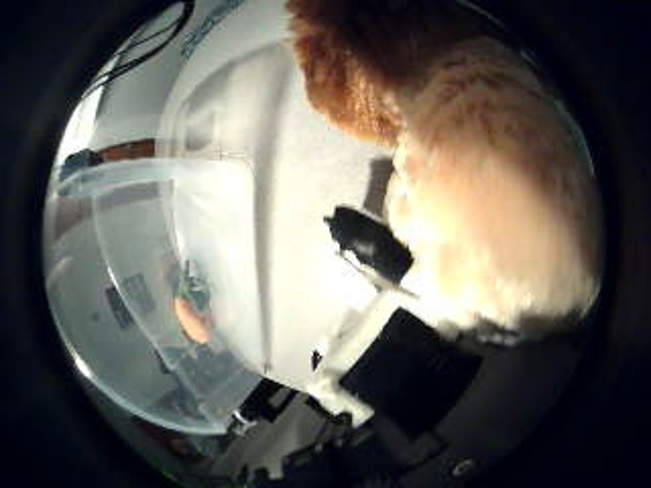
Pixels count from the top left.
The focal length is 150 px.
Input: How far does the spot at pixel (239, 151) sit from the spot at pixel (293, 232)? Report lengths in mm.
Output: 89 millimetres.
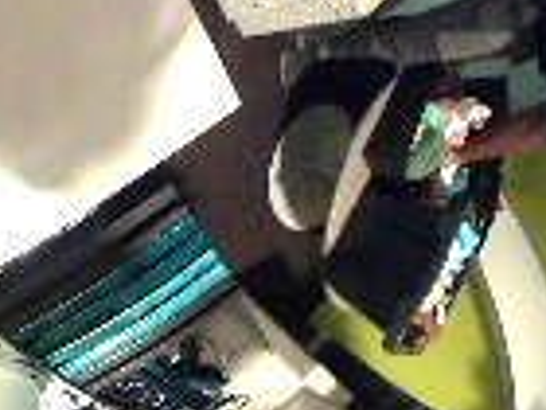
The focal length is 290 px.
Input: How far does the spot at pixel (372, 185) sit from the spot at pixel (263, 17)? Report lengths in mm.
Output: 619 millimetres.
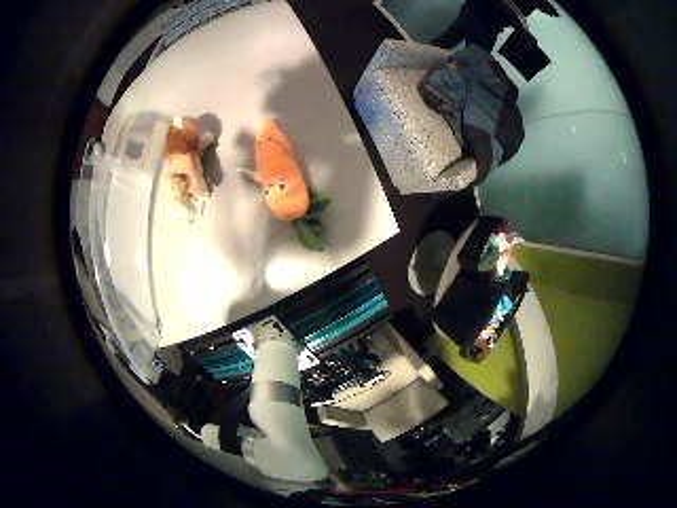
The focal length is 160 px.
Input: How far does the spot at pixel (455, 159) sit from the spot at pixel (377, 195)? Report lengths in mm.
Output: 820 millimetres.
